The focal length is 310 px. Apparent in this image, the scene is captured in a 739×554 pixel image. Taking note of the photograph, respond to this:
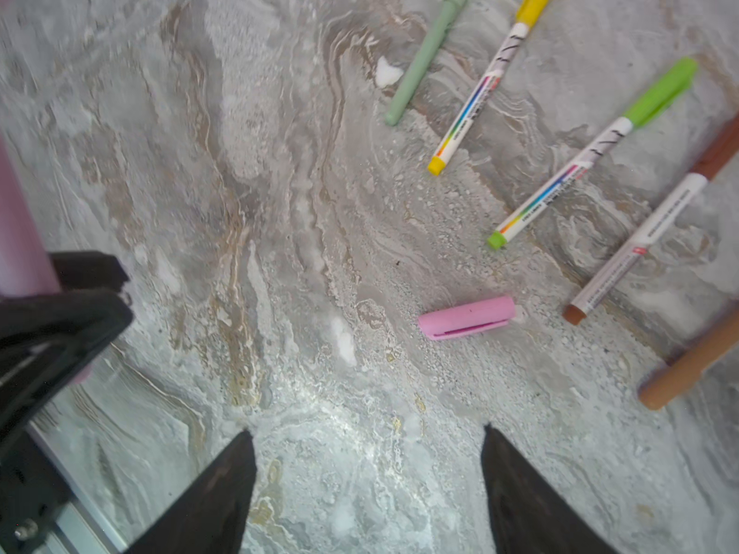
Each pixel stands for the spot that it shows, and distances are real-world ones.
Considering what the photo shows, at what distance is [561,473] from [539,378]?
5.2 centimetres

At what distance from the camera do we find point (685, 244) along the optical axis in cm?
18.0

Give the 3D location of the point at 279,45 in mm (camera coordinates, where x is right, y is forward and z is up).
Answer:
(-70, 236, 168)

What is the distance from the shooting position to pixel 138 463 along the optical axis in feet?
0.810

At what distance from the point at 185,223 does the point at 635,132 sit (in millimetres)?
316

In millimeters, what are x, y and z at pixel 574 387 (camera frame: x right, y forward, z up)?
(122, 188, -61)

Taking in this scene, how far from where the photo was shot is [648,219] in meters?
0.179

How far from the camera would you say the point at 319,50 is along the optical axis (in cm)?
22.9

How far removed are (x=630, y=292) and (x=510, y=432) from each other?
0.345ft

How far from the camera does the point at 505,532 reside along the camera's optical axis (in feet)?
0.267

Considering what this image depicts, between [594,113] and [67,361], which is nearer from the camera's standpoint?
[67,361]

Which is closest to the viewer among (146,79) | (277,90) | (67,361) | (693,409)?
(67,361)

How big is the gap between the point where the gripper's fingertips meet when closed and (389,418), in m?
0.121

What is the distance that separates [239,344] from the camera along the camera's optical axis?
9.17 inches

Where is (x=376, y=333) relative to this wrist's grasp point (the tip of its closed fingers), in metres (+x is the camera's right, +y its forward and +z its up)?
(0.007, 0.117, 0.013)

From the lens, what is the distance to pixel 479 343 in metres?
0.199

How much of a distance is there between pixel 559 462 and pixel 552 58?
0.767ft

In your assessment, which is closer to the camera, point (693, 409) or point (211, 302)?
point (693, 409)

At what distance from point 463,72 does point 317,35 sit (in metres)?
0.113

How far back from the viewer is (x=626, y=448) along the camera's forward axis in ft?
0.596

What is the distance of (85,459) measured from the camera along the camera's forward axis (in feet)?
0.845

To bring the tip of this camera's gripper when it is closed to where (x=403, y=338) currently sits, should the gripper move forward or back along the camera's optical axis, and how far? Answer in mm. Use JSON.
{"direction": "forward", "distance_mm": 114}

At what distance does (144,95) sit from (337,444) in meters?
0.308

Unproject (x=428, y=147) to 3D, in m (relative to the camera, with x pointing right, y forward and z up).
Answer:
(0.040, 0.210, 0.083)

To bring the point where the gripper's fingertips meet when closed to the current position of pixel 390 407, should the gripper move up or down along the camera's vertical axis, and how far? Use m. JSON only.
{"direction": "down", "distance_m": 0.033}

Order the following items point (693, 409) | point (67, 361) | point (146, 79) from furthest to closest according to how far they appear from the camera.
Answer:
point (146, 79) > point (693, 409) > point (67, 361)
